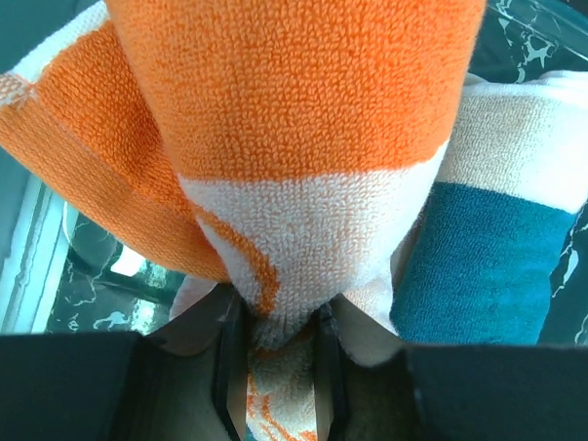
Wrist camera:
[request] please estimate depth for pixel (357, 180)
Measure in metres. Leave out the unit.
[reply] 0.089
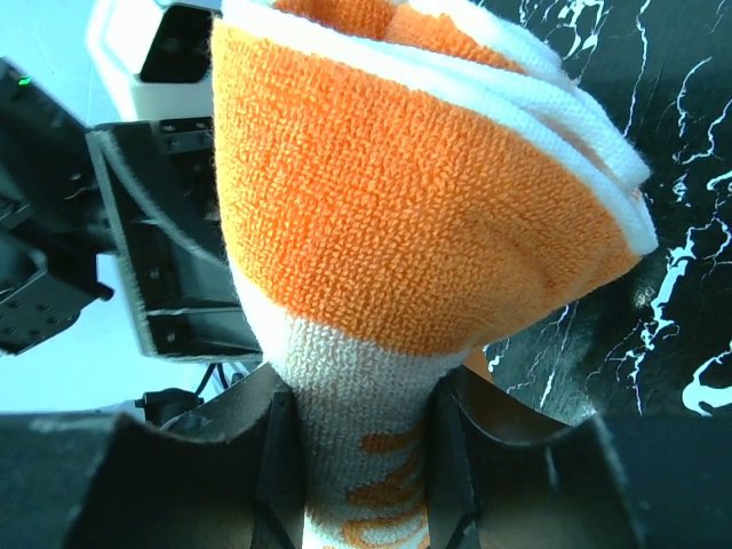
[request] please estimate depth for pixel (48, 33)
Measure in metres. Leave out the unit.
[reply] 0.570
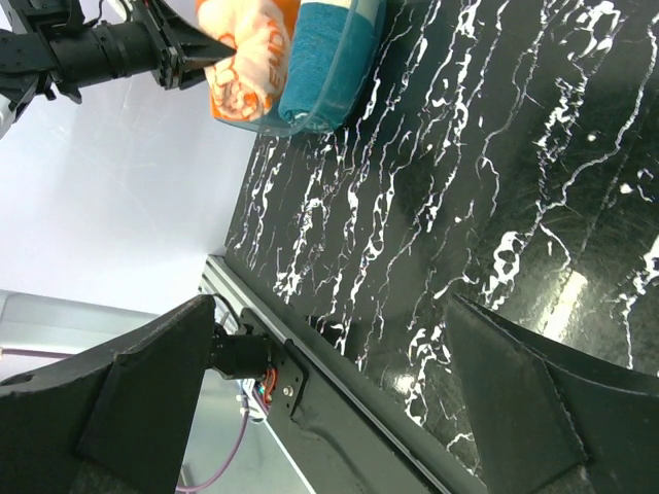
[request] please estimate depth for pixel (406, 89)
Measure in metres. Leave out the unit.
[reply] 0.464
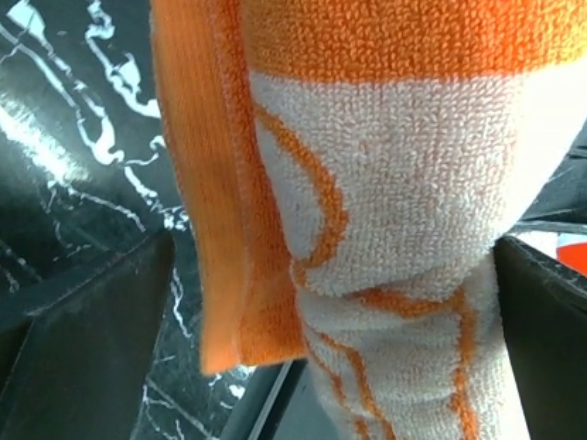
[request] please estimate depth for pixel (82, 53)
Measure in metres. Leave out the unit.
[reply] 0.308
